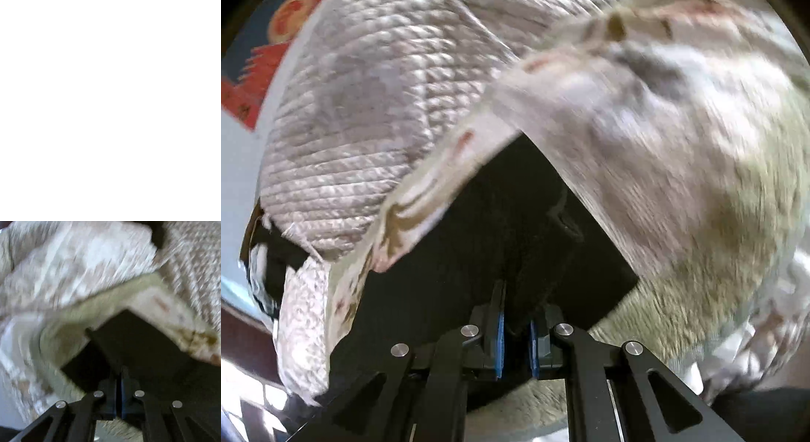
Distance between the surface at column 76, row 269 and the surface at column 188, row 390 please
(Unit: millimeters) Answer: Best guess: 272 millimetres.
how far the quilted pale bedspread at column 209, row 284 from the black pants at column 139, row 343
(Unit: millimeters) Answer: Roughly 435 millimetres in a straight line.
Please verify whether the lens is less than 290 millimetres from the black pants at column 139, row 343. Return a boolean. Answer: True
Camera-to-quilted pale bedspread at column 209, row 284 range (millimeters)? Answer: The depth is 338 millimetres.
